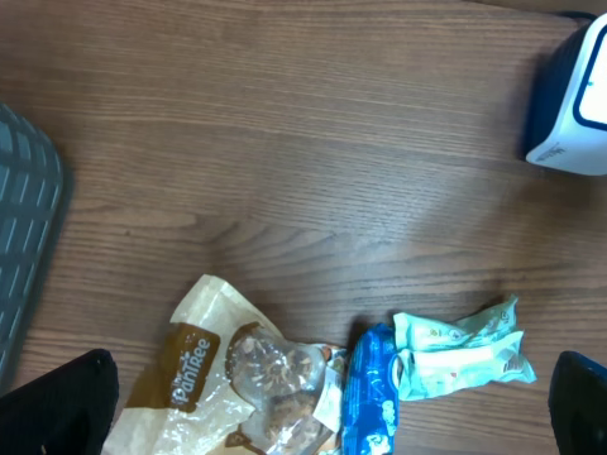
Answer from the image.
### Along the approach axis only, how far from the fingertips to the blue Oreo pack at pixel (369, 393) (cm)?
18.2 centimetres

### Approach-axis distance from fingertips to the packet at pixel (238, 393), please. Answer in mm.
180 millimetres

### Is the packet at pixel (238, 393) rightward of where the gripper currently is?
Nope

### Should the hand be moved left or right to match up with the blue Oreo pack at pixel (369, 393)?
Right

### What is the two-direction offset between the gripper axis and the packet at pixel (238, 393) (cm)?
7.7 centimetres left and 20.7 centimetres down

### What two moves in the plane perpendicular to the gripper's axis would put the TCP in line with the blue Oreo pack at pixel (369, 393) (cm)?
3.5 centimetres right and 20.9 centimetres down

